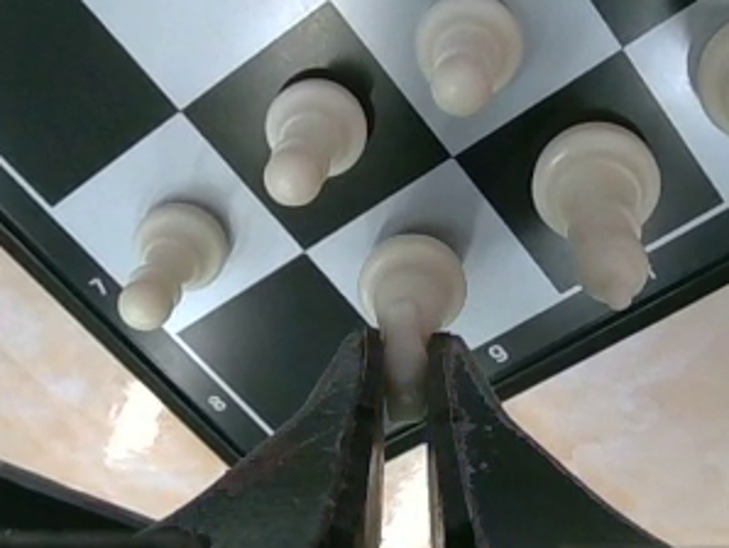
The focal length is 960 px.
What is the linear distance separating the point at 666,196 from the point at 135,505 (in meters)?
0.144

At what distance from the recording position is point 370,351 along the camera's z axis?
0.132 meters

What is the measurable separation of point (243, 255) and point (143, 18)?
1.71 inches

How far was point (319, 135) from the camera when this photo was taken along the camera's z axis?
14.3 centimetres

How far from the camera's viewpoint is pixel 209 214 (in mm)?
165

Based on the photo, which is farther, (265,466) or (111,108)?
(111,108)

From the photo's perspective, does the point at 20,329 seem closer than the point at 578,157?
No

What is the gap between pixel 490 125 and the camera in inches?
5.87

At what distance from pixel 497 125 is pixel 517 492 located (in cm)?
7.6

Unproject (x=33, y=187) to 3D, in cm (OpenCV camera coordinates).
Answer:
(-5.6, -1.5, 16.8)

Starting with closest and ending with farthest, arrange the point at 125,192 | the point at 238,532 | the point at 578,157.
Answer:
the point at 238,532 → the point at 578,157 → the point at 125,192

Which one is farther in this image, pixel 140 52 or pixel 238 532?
pixel 140 52

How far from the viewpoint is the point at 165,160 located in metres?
0.161

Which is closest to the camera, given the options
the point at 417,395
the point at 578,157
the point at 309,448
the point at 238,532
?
the point at 238,532

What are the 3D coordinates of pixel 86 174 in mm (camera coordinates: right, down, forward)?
(-47, -17, 164)

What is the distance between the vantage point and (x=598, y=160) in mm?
142

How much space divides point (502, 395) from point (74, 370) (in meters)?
0.093

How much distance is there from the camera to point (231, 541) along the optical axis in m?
0.075

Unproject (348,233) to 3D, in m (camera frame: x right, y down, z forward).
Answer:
(-0.002, -0.007, 0.163)

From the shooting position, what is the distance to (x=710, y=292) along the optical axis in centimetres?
16.1

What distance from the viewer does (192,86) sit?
15.3 centimetres

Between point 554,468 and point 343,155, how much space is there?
69mm
